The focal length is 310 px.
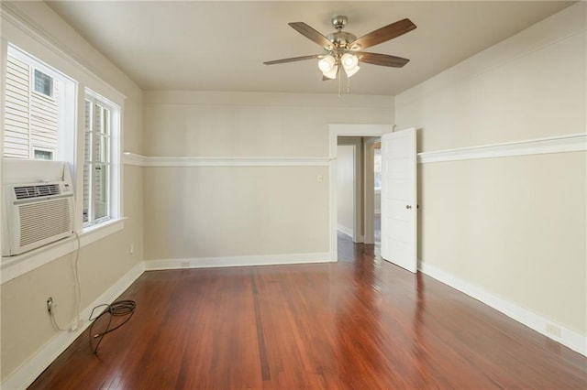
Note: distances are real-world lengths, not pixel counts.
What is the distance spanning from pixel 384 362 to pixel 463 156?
249 cm

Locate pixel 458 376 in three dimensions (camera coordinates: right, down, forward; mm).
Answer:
(1101, 1217, 2068)

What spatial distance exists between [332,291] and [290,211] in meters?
1.57

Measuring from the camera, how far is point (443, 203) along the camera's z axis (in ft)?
12.9

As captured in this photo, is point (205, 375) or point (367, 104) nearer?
point (205, 375)

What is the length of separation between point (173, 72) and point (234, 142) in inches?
50.1

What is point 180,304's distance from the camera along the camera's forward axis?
3.29m

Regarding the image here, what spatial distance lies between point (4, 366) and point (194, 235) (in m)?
2.84

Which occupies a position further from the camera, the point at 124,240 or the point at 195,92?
the point at 195,92

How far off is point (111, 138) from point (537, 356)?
4.53 meters

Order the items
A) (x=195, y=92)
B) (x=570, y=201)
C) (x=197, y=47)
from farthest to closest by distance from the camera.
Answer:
(x=195, y=92) → (x=197, y=47) → (x=570, y=201)

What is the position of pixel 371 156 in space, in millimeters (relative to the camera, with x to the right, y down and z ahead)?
(1632, -811, 6438)

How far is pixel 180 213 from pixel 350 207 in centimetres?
397

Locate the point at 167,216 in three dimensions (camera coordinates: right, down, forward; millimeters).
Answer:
(-1860, 318, 4562)

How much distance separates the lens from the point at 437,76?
3971 millimetres

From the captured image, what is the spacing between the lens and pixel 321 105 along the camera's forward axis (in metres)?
4.86

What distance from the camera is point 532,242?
277cm

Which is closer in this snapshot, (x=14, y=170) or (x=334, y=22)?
(x=14, y=170)

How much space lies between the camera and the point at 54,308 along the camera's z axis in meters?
2.31

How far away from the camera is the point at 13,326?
1904mm

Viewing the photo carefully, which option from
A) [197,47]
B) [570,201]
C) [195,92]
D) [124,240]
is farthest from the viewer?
[195,92]

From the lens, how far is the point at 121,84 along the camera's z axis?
12.2 feet

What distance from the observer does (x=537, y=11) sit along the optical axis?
248 cm
